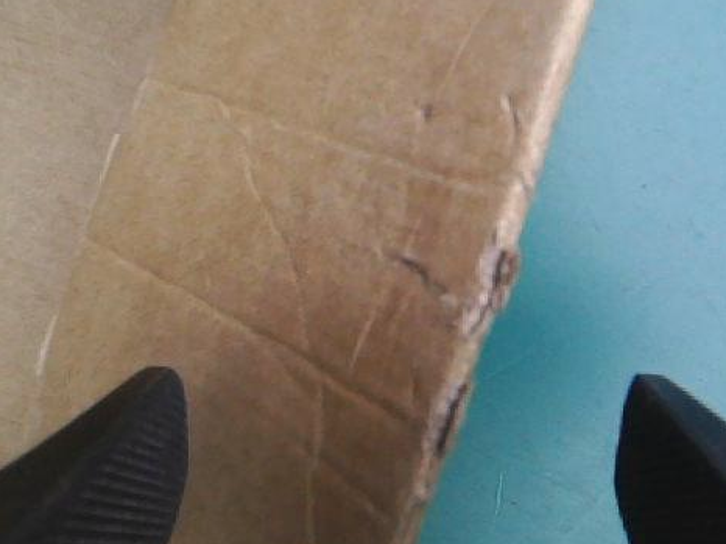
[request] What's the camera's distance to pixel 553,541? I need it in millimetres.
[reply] About 221 millimetres.
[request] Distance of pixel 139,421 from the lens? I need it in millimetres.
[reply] The camera is 104 millimetres from pixel 139,421.
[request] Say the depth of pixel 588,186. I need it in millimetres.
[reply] Close to 211 millimetres.
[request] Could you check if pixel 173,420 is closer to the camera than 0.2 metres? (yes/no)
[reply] yes
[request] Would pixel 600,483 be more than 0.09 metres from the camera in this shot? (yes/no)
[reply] yes
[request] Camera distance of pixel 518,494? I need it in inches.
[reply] 8.7 inches.
